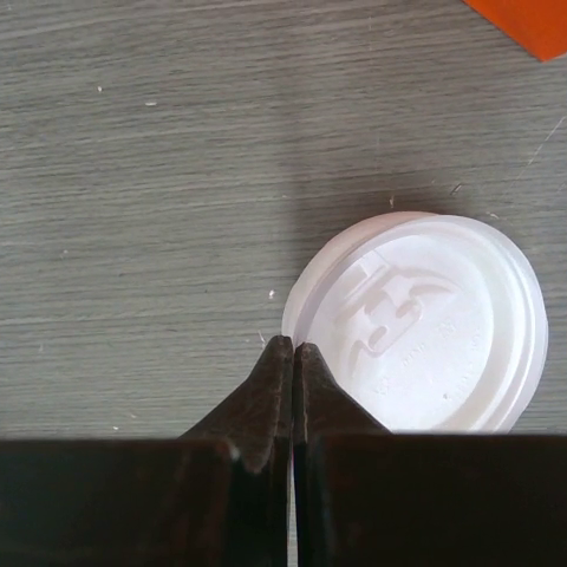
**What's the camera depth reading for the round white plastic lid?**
roughly 7 inches

